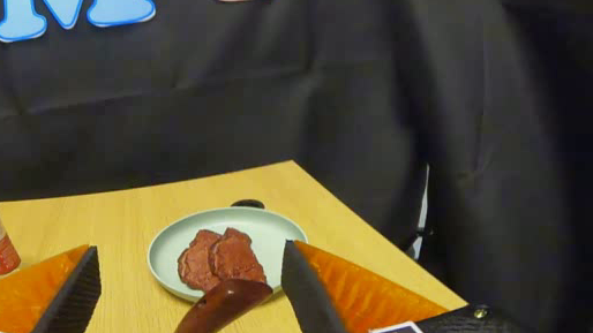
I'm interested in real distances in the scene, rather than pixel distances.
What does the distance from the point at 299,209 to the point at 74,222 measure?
1.169ft

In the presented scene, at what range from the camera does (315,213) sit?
555 mm

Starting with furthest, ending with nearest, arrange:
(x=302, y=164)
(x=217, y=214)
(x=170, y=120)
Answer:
1. (x=302, y=164)
2. (x=170, y=120)
3. (x=217, y=214)

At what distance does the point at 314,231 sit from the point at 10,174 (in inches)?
26.15

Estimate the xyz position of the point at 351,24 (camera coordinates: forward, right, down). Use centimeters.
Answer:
(77.6, 13.8, -34.8)

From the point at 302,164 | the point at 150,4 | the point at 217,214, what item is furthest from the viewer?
the point at 302,164

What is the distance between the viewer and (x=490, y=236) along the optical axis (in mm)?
720

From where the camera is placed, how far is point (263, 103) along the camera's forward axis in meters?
0.822

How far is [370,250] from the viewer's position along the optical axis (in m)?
0.465

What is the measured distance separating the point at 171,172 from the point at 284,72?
0.361 m

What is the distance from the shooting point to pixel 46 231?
0.486 metres

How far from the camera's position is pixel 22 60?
0.577m

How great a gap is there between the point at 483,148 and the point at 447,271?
334mm

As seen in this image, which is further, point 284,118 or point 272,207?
point 284,118

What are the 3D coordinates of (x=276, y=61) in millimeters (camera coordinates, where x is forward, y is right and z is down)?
(793, -40, -261)

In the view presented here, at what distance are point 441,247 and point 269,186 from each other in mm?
472

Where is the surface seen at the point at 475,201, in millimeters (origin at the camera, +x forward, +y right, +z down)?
(724, 386, 100)

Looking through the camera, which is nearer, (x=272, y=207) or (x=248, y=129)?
(x=272, y=207)

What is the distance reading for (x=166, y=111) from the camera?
74.4cm

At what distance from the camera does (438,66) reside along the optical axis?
2.270 feet

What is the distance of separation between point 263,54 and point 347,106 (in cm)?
23.4

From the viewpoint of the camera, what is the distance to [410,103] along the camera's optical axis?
0.795 m

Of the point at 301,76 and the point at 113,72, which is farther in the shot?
the point at 301,76
